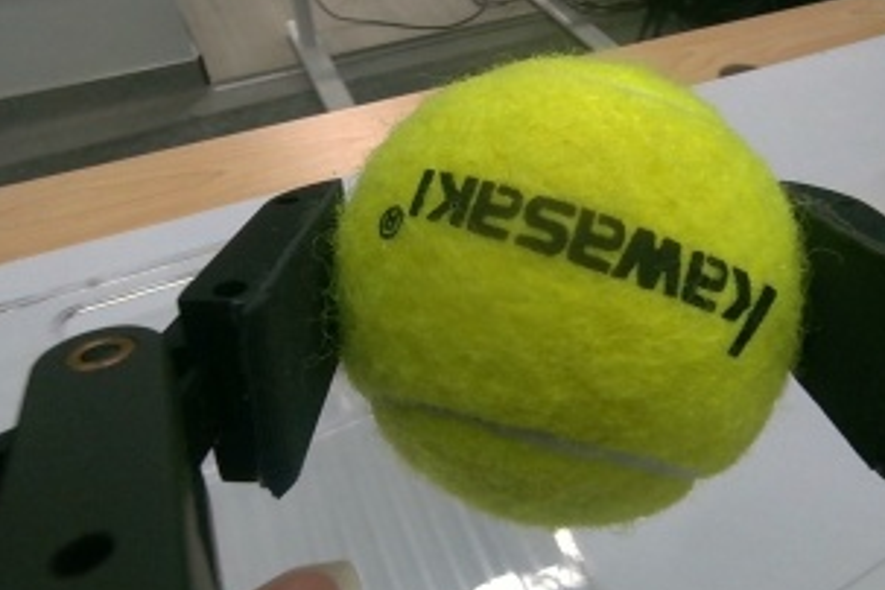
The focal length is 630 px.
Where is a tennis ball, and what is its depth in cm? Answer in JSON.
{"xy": [565, 290], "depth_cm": 7.7}
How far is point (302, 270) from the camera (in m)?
0.09
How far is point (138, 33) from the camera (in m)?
1.55
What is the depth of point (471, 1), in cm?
205.3
